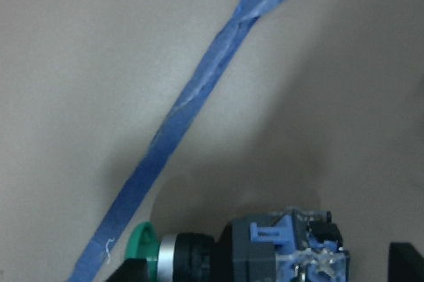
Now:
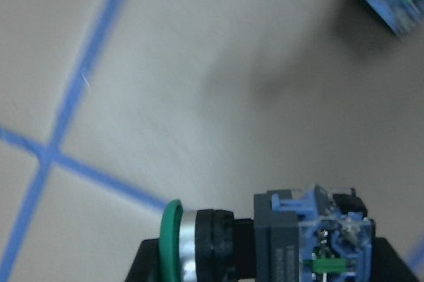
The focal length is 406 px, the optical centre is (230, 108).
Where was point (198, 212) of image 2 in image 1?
moved
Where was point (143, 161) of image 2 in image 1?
out of view
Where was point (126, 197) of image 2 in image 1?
out of view
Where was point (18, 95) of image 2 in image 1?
[3, 257]
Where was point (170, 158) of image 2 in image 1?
out of view
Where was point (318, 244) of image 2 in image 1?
moved
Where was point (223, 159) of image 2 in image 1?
out of view
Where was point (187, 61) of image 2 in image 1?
hidden
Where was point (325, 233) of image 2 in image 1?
moved
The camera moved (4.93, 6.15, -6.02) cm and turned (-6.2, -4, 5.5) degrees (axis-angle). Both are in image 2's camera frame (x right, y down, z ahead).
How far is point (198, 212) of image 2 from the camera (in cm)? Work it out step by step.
In image 1: it moved, so can't triangulate
Depth ~ 14.8 cm
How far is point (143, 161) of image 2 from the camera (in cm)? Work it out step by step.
In image 1: out of view, so can't triangulate
Depth ~ 25.3 cm
